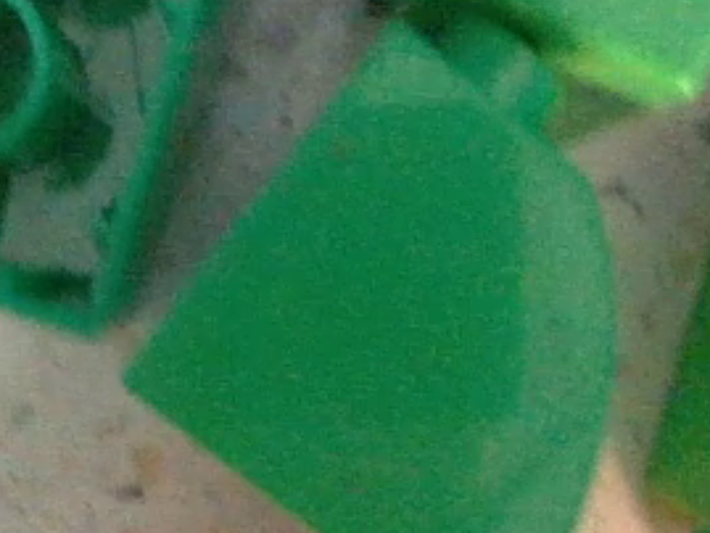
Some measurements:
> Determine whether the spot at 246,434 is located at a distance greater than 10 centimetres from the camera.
No.
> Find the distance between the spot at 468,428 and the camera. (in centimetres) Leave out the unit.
6.6
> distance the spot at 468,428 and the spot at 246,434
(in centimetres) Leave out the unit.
1.4
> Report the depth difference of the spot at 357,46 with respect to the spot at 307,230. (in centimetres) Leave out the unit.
3.1
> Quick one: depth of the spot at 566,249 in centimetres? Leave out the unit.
6.6
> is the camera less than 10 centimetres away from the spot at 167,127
Yes.
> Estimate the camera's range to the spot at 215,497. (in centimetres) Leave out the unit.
9.6
